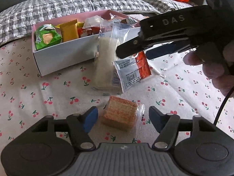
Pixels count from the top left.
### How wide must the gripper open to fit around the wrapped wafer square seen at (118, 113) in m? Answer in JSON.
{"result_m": 0.038}

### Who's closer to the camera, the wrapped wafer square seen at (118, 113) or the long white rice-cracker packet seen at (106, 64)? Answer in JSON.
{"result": "wrapped wafer square"}

